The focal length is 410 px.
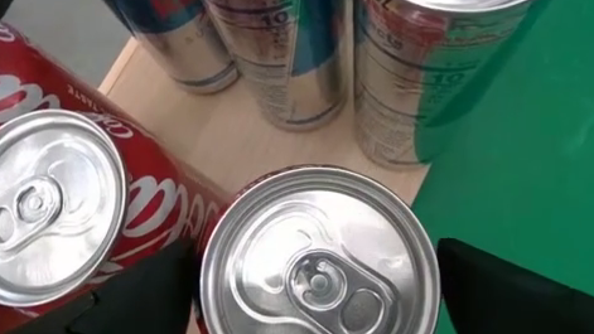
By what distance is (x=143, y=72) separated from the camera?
0.232 metres

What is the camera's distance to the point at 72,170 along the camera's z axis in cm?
9.9

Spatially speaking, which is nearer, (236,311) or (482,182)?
(236,311)

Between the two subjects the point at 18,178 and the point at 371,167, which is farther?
the point at 371,167

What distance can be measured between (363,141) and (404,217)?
10.1 centimetres

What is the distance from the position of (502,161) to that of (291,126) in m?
0.132

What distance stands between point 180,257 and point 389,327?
0.049 m

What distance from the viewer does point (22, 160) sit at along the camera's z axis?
10.1 centimetres

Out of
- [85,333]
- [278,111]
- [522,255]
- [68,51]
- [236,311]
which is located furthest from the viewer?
[68,51]

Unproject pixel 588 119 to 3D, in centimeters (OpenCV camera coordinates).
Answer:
(17.0, -2.8, 24.6)

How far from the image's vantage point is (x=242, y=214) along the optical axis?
95 millimetres

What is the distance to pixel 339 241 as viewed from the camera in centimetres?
9.4

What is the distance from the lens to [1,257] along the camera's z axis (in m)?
0.095

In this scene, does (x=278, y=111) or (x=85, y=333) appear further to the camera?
(x=278, y=111)

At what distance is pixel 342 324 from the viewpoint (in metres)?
0.088

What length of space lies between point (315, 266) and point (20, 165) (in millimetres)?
79

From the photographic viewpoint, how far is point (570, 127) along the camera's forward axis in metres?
0.246

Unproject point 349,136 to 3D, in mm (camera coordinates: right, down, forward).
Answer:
(27, -15, 210)

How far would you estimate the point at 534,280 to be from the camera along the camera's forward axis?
0.081 meters

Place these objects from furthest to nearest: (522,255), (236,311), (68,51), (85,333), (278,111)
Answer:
(68,51), (522,255), (278,111), (236,311), (85,333)

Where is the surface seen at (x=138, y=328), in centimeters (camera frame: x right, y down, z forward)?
(-2.8, 2.8, 6.9)

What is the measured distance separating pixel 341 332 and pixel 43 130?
8.8 cm

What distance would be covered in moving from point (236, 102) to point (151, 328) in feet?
0.525
